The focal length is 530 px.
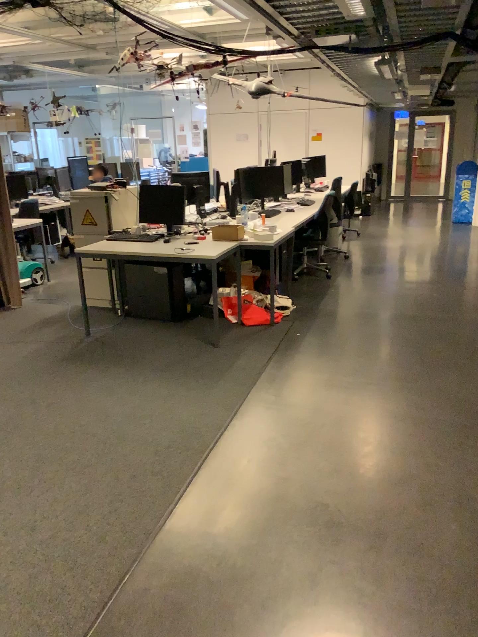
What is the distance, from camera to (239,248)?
448cm

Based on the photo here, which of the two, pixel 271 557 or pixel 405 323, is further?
pixel 405 323

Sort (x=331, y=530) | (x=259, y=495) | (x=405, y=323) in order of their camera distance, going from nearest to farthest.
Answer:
(x=331, y=530), (x=259, y=495), (x=405, y=323)

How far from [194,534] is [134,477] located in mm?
498

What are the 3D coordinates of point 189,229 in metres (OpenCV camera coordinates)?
(-0.45, -0.76, 4.90)

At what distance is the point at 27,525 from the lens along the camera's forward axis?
7.23 ft

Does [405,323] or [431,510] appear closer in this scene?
[431,510]

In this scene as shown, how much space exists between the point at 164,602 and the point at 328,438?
4.14 feet

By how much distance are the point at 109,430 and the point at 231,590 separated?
51.2 inches

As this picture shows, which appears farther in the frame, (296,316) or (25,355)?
(296,316)

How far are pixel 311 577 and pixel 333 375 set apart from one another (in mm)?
1747

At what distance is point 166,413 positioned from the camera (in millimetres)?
3104

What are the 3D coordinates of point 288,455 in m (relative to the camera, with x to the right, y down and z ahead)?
(0.25, 0.72, 2.66)

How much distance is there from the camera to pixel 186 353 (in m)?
3.98

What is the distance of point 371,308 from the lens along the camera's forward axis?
4.84 m

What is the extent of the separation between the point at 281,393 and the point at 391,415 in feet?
2.23

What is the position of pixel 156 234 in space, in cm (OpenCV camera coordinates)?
(-73, -70, 478)

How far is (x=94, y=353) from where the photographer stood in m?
4.01

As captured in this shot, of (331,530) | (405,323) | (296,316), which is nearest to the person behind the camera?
(331,530)

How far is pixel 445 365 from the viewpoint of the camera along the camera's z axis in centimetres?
357

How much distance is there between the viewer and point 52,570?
197 centimetres

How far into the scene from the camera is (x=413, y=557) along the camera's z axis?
1982mm

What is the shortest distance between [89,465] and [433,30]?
3.11 m
